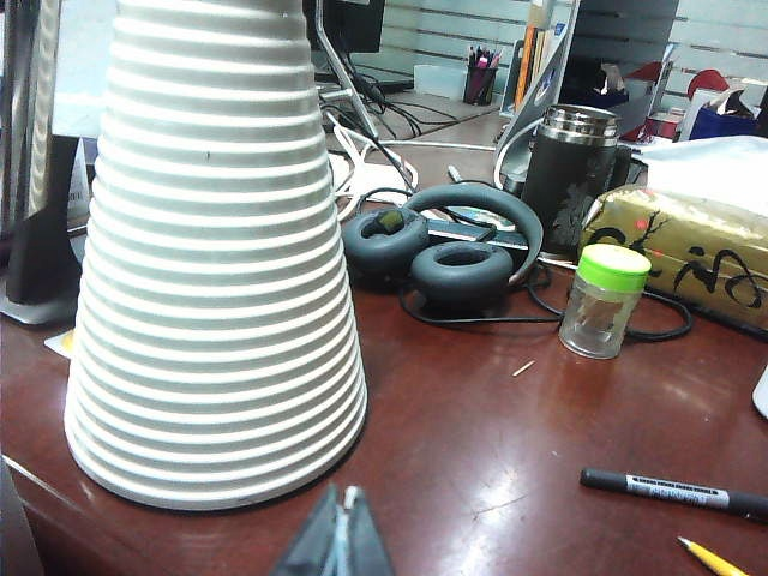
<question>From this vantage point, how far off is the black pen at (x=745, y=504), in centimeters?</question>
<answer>29.9 cm.</answer>
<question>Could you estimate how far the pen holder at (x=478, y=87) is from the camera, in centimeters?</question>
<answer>155.7 cm.</answer>
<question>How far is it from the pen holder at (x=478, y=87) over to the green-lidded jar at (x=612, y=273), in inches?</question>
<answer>50.8 in.</answer>
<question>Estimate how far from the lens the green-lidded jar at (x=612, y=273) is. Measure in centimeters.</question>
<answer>40.0 cm.</answer>
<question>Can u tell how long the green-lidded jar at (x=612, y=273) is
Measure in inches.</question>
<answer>3.5 in.</answer>
